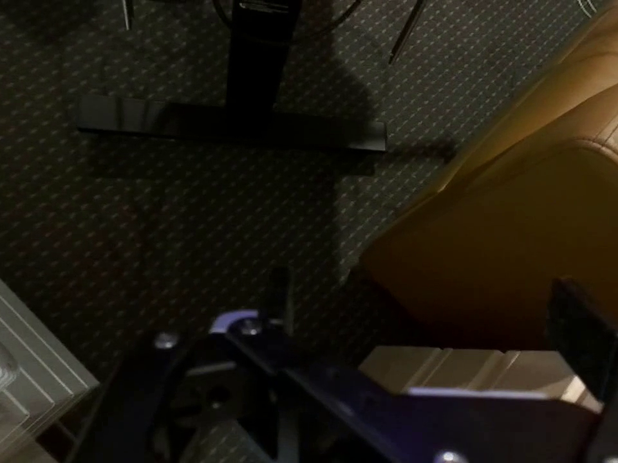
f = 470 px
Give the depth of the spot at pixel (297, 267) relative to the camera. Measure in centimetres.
99.7 cm.
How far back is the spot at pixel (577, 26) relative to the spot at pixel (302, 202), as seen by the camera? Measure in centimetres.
24.3 cm.
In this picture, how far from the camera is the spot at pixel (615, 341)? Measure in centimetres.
12.1 cm.
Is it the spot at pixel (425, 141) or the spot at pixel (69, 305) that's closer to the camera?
The spot at pixel (69, 305).
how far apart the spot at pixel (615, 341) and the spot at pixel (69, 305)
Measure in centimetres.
95.3 cm.
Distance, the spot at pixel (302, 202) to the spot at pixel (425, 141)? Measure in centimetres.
33.8 cm.
